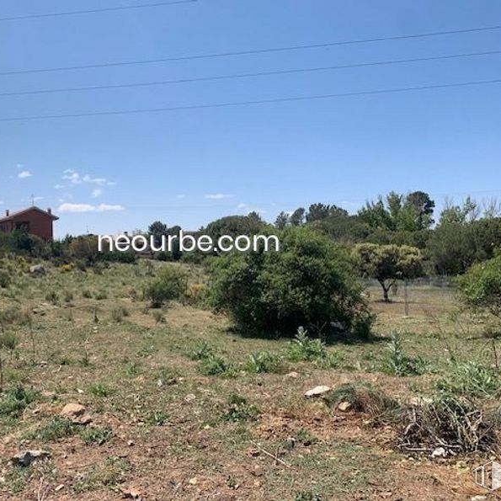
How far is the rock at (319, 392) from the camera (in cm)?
589.1
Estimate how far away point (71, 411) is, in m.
5.70
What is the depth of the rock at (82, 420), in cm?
543.0
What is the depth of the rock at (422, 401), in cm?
493.0
